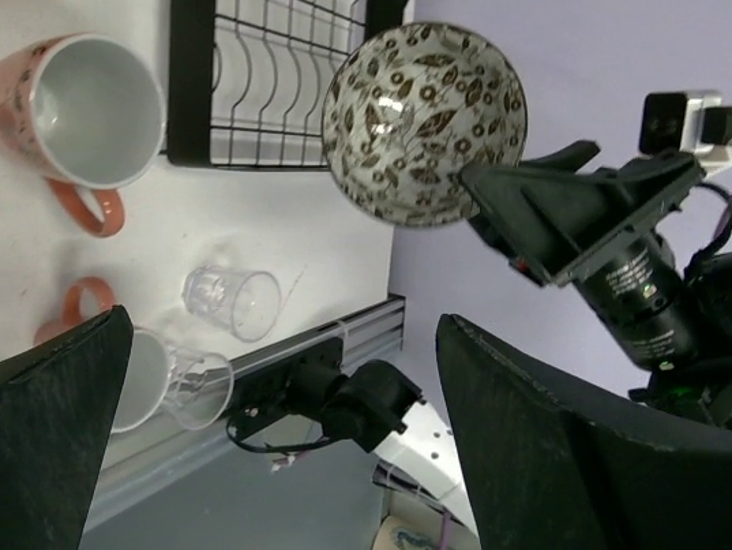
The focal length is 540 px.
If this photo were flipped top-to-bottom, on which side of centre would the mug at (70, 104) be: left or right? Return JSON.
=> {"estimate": "left"}
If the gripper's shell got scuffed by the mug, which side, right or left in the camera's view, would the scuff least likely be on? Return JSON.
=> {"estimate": "right"}
